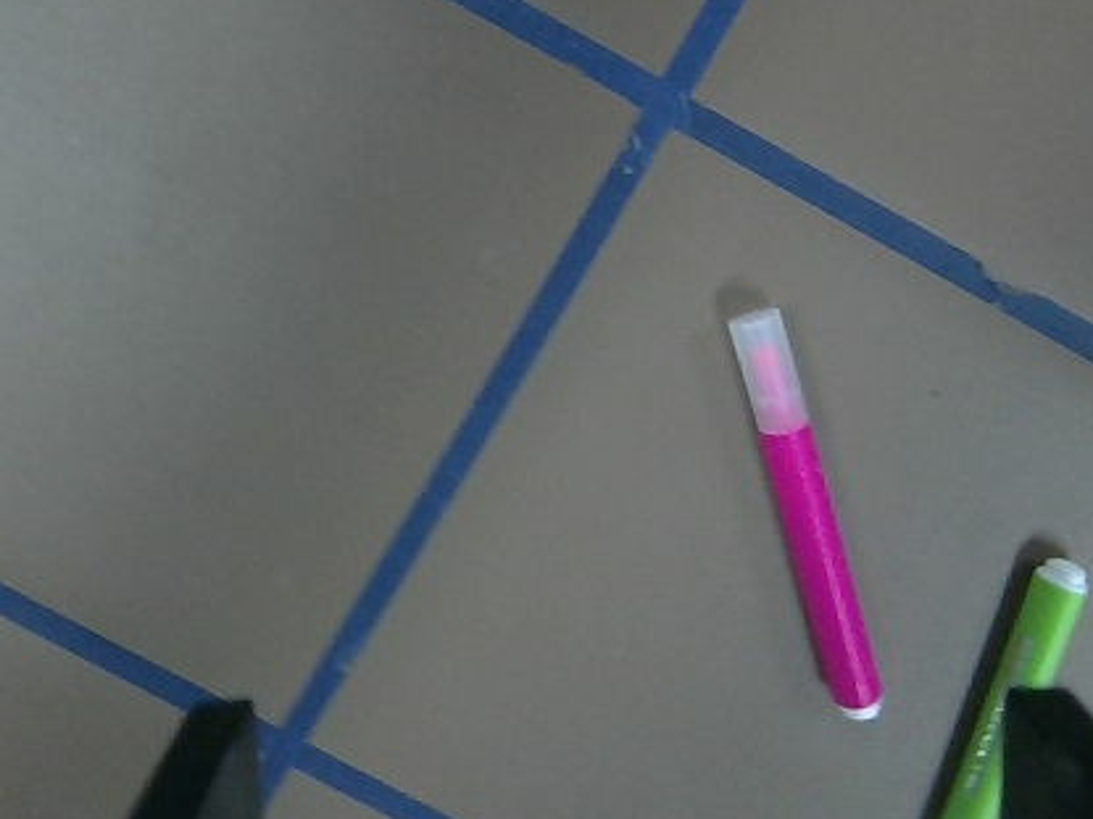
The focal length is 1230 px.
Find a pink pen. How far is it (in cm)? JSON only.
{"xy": [823, 570], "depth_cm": 37.4}
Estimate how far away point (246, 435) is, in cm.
38.2
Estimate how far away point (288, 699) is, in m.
0.397
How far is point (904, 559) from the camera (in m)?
0.382
